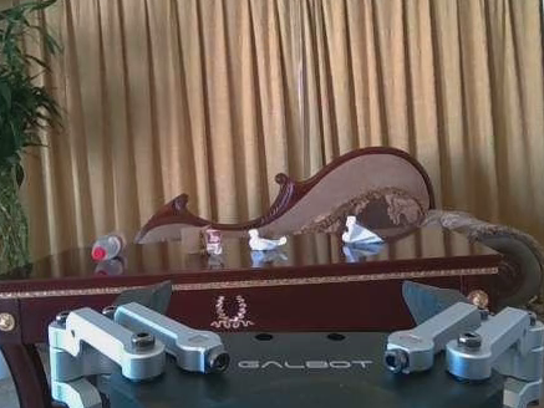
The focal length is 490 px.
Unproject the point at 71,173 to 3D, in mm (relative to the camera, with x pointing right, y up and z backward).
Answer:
(-1369, 210, -3293)

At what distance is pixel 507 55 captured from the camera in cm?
311.7

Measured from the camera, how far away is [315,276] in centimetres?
108.5

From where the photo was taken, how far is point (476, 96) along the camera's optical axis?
3.145 metres

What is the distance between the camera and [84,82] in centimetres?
323.7

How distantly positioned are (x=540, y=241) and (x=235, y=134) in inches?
82.24

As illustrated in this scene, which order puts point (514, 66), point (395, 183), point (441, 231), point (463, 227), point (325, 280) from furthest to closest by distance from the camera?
point (514, 66), point (395, 183), point (463, 227), point (441, 231), point (325, 280)

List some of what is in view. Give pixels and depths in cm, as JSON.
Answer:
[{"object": "bottle", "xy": [106, 245], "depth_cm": 128.1}, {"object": "table", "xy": [247, 280], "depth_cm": 109.9}]

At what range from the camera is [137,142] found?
128.44 inches

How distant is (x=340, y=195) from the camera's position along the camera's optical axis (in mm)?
2597

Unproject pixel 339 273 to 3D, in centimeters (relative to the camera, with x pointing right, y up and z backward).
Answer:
(14.7, -15.1, -108.2)

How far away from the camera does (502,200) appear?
3192 mm

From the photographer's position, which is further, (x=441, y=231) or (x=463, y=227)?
(x=463, y=227)

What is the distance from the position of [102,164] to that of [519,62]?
2.837 metres

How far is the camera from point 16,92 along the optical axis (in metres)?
2.572

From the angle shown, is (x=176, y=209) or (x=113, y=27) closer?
(x=176, y=209)

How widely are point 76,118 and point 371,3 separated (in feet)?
6.961

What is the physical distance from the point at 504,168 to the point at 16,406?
307.5 centimetres
